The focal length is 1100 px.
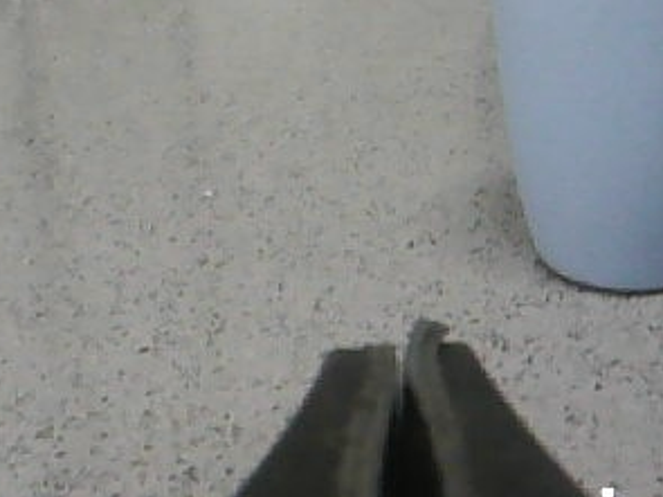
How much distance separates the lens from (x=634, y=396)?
0.263m

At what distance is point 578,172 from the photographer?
0.287 m

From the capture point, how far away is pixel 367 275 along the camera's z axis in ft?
1.077

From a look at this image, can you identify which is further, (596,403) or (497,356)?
(497,356)

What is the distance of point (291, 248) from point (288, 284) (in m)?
0.023

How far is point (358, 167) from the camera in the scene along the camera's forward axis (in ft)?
1.313

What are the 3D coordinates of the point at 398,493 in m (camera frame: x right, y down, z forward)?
(0.007, 0.024, 0.112)

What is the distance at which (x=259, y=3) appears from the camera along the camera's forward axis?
61.6 cm

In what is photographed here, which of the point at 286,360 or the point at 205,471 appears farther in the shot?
the point at 286,360

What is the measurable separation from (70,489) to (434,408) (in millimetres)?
169

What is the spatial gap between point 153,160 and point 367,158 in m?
0.083

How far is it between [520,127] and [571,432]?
0.087 metres

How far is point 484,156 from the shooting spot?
398 mm

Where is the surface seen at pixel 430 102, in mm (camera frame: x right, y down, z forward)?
(41, -61, 456)

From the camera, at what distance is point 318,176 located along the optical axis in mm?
397

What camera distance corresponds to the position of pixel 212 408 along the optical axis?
276 mm

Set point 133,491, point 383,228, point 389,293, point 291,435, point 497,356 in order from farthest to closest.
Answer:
point 383,228
point 389,293
point 497,356
point 133,491
point 291,435

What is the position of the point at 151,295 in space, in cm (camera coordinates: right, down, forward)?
(-5.3, 1.4, 32.9)

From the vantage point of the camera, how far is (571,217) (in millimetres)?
298

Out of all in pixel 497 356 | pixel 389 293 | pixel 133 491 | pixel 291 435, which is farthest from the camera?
pixel 389 293

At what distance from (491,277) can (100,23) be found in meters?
0.357

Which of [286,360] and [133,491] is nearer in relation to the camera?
[133,491]

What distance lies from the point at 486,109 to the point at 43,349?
0.212 meters
